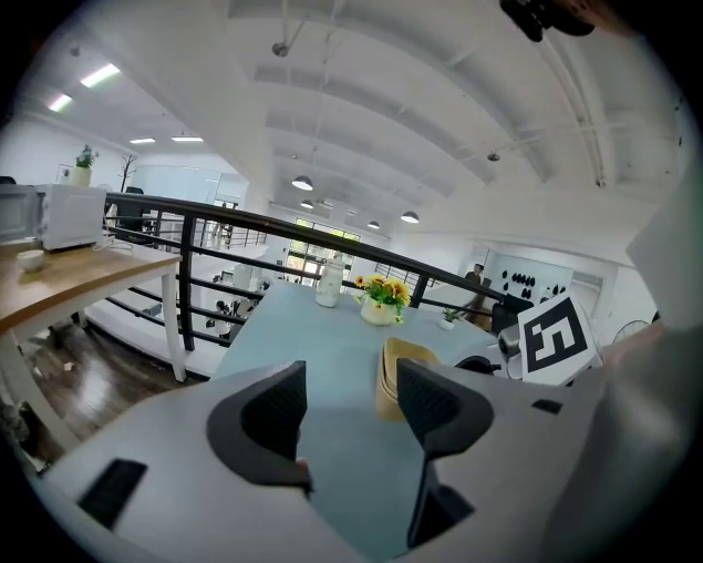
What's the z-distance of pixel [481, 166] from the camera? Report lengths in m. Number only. 2.791
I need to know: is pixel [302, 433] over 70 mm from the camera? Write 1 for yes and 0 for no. 1
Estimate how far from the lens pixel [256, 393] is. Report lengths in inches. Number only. 2.1
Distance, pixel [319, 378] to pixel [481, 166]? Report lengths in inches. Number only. 189.3
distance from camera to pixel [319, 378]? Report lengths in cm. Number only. 25.8
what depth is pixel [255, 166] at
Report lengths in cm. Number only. 353.0
